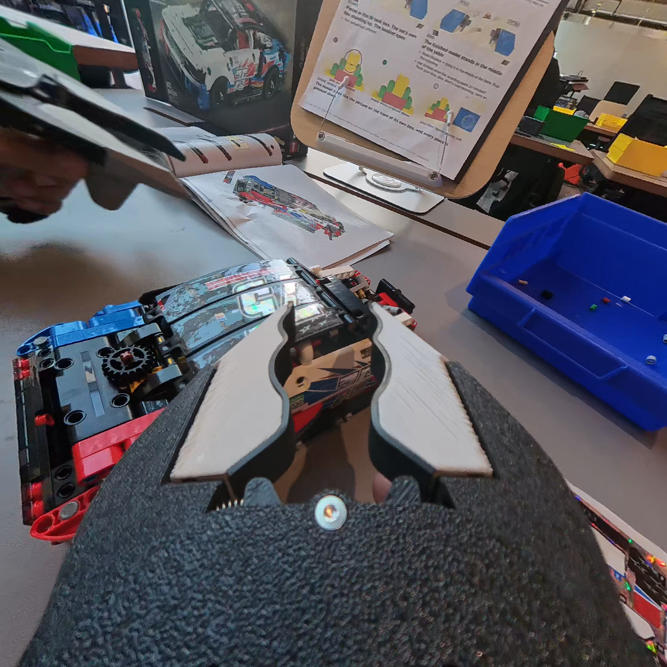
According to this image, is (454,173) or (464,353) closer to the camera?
(464,353)

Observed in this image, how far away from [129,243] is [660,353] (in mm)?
614

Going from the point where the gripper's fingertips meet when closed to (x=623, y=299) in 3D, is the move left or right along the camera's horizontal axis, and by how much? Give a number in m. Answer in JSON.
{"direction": "right", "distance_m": 0.423}

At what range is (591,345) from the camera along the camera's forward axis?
0.23 m

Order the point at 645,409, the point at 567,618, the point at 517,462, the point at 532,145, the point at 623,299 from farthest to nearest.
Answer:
the point at 532,145 → the point at 623,299 → the point at 645,409 → the point at 517,462 → the point at 567,618

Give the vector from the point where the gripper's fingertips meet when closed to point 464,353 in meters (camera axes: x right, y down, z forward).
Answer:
(0.127, 0.033, 0.119)

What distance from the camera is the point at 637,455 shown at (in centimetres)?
22.6

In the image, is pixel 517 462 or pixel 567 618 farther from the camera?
pixel 517 462

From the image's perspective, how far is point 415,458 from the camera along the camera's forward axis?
6.5 centimetres

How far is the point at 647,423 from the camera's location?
238mm

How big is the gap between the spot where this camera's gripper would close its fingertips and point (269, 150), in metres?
0.43

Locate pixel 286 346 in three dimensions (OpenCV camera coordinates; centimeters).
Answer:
(-1.7, 0.5, 10.3)

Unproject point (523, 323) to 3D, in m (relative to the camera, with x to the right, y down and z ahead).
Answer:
(0.182, -0.010, 0.267)

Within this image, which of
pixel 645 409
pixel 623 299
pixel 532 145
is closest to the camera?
pixel 645 409

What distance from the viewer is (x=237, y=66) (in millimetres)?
541

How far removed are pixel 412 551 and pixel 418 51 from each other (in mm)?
586

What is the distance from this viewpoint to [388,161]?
428 mm

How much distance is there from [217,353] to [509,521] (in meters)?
0.13

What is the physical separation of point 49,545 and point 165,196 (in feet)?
1.26

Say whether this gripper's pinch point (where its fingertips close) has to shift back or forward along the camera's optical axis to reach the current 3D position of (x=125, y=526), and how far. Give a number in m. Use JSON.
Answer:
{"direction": "back", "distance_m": 0.100}

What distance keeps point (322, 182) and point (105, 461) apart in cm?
53.3

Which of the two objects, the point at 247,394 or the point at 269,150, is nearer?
the point at 247,394

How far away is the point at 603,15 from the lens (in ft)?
13.44

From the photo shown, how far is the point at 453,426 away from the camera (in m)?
0.07

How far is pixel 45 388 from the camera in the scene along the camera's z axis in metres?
0.14

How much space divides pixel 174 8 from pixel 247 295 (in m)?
0.77

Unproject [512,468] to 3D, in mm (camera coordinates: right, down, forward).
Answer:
(41, 31, 63)
